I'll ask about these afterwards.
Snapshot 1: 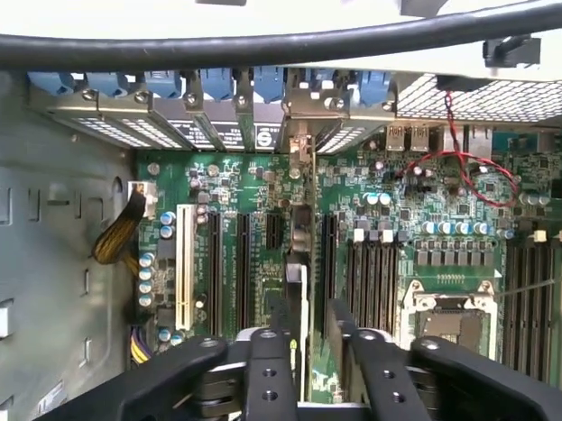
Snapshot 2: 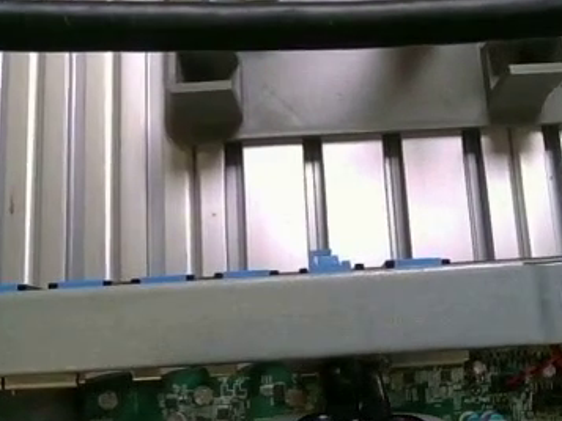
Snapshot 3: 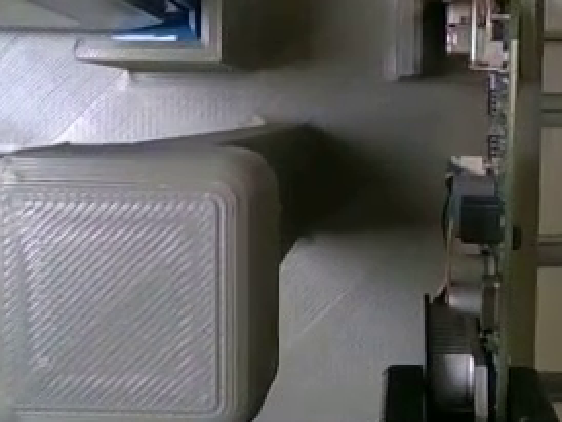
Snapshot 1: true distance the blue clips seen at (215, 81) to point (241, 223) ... 5.1 inches.
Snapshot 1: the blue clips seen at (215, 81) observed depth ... 5.2 inches.
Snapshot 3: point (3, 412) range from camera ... 3.3 inches.
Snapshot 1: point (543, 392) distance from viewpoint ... 3.0 inches.
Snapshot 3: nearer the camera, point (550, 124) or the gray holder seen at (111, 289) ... The gray holder seen at (111, 289).
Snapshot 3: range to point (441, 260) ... 8.5 inches.
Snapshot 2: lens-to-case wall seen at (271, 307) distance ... 4.8 inches.
